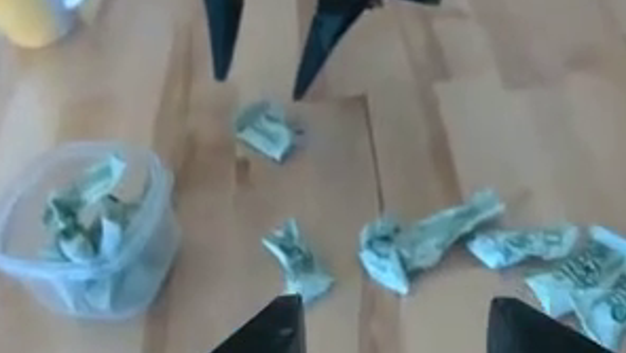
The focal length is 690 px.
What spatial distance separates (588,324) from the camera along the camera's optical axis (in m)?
0.30

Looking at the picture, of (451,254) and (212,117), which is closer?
(451,254)

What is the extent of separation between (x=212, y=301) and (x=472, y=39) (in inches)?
10.32

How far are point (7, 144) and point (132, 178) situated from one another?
0.17m

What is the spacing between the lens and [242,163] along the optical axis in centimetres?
42.9

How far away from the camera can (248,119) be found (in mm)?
449

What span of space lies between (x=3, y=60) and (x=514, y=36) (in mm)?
405

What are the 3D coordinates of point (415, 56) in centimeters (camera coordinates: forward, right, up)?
(47.9, 7.2, 8.4)

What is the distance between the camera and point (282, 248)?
14.29 inches

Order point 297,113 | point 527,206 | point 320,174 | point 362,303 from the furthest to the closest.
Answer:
point 297,113, point 320,174, point 527,206, point 362,303

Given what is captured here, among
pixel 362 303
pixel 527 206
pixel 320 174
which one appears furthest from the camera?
pixel 320 174

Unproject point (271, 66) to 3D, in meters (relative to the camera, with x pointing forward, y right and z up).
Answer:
(0.499, -0.029, 0.079)

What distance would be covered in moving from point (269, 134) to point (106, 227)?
0.440 ft

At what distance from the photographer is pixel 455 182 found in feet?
1.27

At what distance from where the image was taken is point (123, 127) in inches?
18.77

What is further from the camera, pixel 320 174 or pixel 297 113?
pixel 297 113

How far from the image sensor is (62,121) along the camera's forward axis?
1.626 ft

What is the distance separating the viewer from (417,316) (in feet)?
1.08

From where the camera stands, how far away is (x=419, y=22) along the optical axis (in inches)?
20.01

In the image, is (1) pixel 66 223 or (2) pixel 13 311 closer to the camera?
(1) pixel 66 223

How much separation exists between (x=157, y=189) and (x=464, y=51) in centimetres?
24.1

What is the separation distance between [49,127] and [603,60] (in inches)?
15.01

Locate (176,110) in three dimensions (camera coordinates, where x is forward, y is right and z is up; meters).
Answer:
(0.481, -0.094, 0.045)
